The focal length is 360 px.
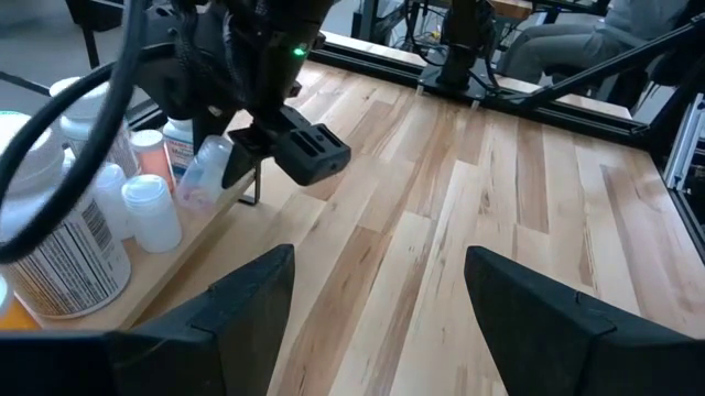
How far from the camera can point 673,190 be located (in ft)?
1.810

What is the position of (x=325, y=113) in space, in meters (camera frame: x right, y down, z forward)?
(-0.049, -0.146, 0.597)

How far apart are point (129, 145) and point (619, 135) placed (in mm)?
757

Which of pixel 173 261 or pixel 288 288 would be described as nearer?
pixel 288 288

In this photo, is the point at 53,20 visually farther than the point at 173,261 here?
Yes

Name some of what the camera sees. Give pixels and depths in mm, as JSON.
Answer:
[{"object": "large labelled white bottle", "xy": [55, 253], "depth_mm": 216}]

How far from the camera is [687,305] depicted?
1.275 feet

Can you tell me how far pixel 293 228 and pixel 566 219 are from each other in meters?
0.359

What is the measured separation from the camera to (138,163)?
1.125ft

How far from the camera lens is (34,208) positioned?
19.7 centimetres

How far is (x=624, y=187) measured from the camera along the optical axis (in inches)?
21.44

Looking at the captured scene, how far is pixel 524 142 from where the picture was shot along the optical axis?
0.608m

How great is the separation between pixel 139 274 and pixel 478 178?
1.416 ft

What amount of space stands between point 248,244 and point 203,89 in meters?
0.181

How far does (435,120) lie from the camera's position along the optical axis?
626 mm

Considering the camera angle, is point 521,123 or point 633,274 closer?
point 633,274

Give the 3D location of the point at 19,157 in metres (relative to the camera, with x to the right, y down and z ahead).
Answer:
(-0.170, -0.022, 0.179)

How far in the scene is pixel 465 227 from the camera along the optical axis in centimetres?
44.0
